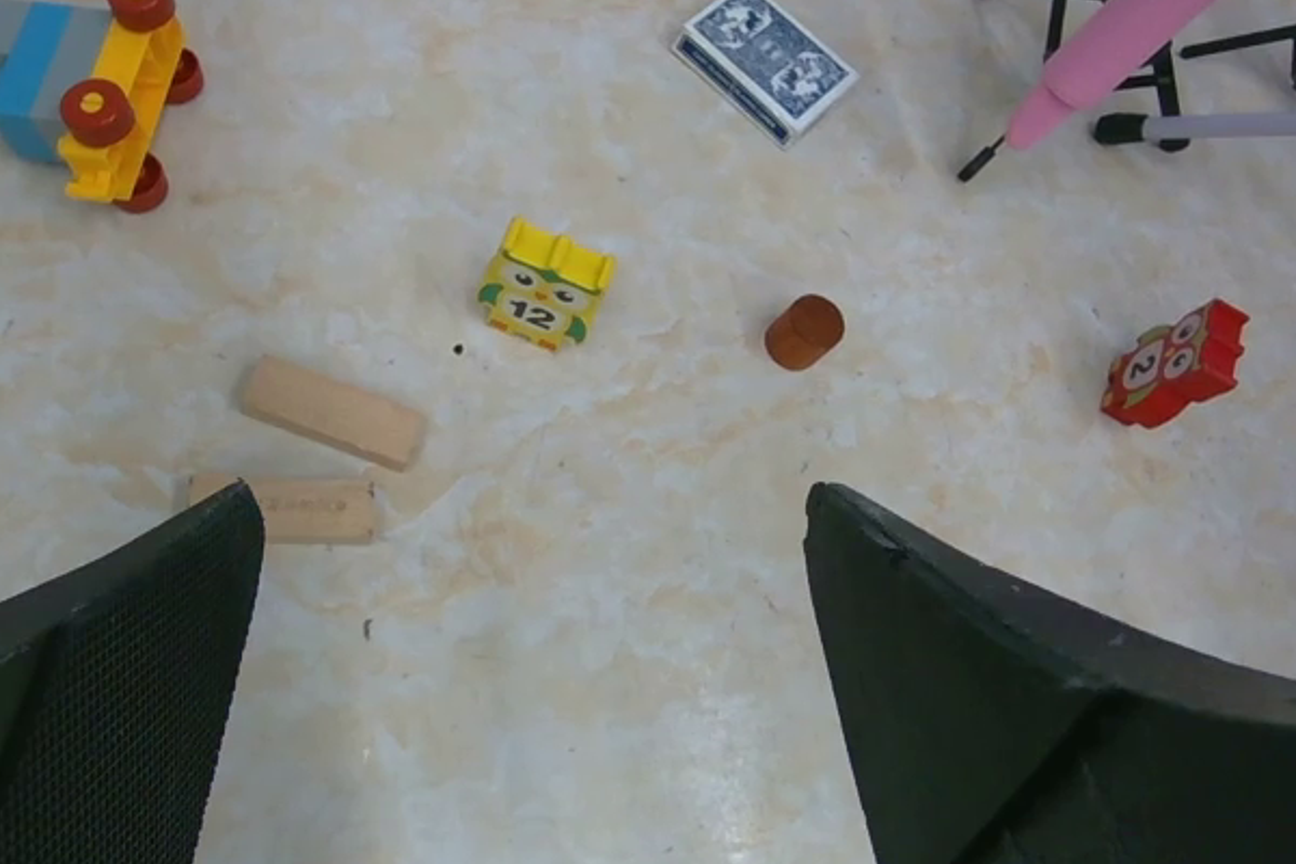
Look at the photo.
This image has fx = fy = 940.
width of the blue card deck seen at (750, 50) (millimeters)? Approximately 89 millimeters.
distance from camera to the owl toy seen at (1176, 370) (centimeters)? Close to 45.9 centimeters.
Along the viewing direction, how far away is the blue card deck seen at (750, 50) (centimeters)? 52.8 centimeters or so.
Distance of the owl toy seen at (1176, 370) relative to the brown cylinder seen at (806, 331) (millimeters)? About 189 millimeters.
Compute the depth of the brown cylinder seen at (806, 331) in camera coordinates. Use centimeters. Around 44.9 centimeters.
